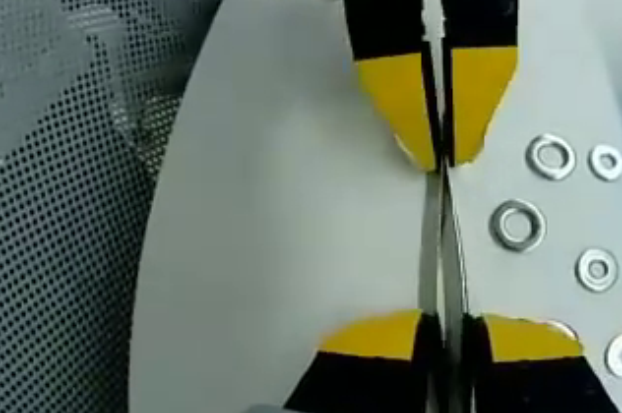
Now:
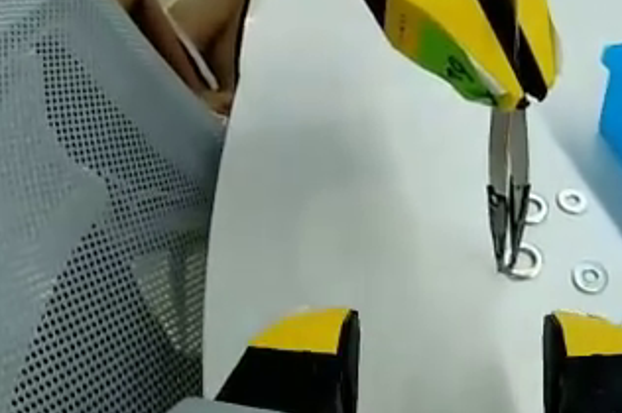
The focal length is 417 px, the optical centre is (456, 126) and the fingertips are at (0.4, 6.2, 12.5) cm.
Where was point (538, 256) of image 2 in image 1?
[542, 225]
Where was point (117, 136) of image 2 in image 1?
out of view
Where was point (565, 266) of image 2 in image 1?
[572, 247]
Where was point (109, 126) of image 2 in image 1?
out of view
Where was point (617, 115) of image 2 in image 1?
out of view
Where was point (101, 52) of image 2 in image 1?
out of view
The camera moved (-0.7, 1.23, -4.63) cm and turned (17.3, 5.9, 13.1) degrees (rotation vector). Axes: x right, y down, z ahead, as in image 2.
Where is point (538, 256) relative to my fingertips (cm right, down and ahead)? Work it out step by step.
In image 1: (542, 225)
Lens distortion: small
Without the rotation = (542, 225) rotated by (-17.3, -5.9, -13.1) degrees = (543, 348)
Parallax in y = 348 - 256 = 92 px
Pixels from centre = 348 - 126 = 222 px
Depth = (focal length · move down - pixels from centre · move ahead) / parallax = (417 · 1.23 - 222 · (-4.63)) / 92 = (512.91 - (-1027.86)) / 92 = 1540.77 / 92 = 16.7 cm
Right of the camera ≈ 3.4 cm
Down from the camera ≈ 5.5 cm
Offset = (right, down, depth) - fingertips = (3.4, 5.5, 16.7) - (0.4, 6.2, 12.5) = (3.0, -0.7, 4.2) cm
Is that point where the fingertips would close? no
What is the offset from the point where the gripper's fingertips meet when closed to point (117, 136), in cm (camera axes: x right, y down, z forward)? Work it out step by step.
In image 1: out of view, so can't triangulate
Depth by eye ≈ 17.9 cm
Right of the camera ≈ -19.3 cm
Down from the camera ≈ 0.6 cm
Offset = (right, down, depth) - fingertips = (-19.3, 0.6, 17.9) - (0.4, 6.2, 12.5) = (-19.7, -5.6, 5.4) cm
Is that point where the fingertips would close? no
